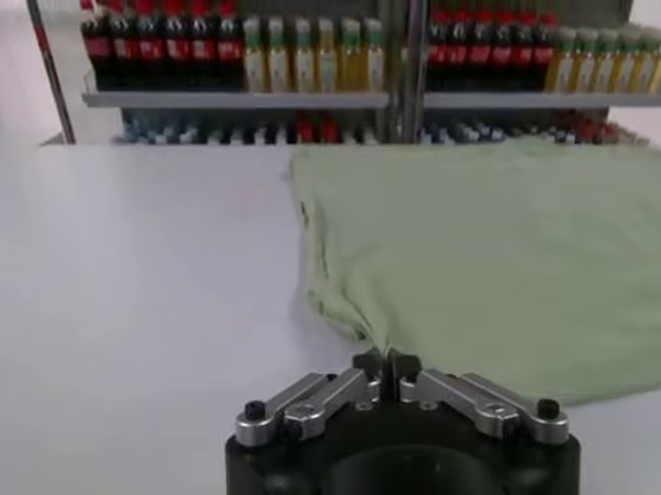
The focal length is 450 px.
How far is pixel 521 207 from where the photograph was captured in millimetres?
459

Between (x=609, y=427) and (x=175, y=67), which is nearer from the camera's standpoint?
(x=609, y=427)

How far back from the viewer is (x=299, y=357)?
10.63 inches

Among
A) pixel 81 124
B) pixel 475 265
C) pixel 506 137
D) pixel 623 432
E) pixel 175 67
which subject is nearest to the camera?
pixel 623 432

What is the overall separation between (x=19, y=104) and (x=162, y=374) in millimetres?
2238

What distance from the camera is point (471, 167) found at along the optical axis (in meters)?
0.564

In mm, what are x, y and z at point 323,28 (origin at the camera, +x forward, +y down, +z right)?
(1329, -649, -18)

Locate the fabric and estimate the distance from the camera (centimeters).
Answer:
(467, 296), 32.6 centimeters

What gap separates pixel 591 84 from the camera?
4.672ft

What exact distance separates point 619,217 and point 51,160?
0.650 meters

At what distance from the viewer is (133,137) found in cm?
148.2

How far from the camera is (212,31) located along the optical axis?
4.265 ft

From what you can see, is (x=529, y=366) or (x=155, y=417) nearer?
(x=155, y=417)

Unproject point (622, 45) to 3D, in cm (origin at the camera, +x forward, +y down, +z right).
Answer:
(138.1, -65.8, 94.9)

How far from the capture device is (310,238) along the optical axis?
0.388 meters

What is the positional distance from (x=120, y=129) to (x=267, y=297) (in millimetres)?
1648

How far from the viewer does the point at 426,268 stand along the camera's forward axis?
35.7 centimetres

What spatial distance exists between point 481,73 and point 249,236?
4.180 feet
